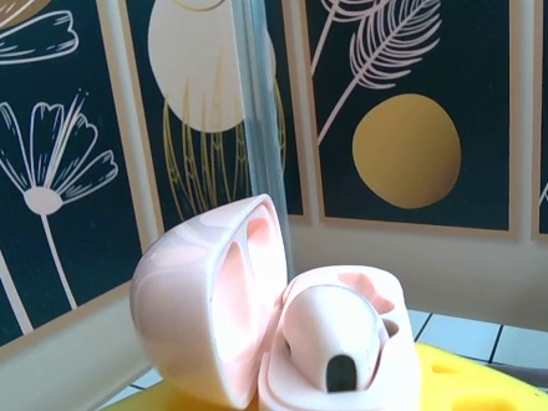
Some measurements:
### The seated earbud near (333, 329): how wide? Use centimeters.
about 1.4cm

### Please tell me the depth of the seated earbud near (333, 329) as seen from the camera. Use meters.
about 0.062m

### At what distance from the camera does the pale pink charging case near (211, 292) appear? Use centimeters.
about 6.1cm

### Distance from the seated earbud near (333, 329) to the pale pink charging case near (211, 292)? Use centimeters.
about 1.6cm

